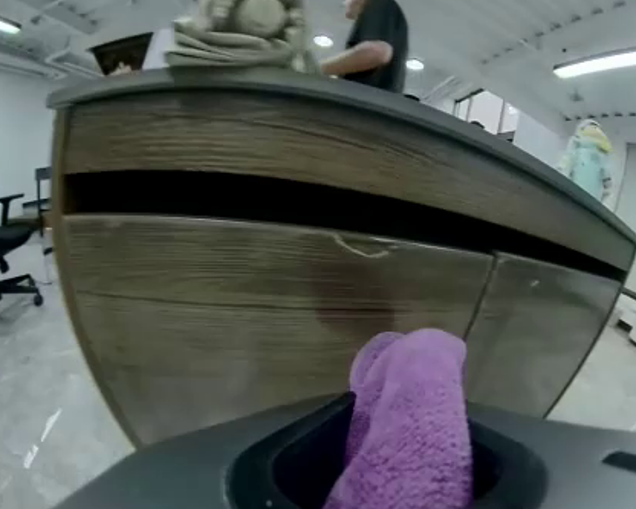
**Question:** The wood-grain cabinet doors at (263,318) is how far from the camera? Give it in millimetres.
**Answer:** 171 mm

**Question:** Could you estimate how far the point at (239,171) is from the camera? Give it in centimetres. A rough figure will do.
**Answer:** 14 cm

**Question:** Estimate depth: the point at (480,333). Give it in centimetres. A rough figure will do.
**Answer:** 19 cm

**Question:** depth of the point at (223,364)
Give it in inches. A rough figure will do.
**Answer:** 7 in

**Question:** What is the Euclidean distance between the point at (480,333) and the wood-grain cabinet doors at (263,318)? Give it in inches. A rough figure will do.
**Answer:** 8 in

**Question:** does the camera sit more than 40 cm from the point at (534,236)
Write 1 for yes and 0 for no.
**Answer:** 0

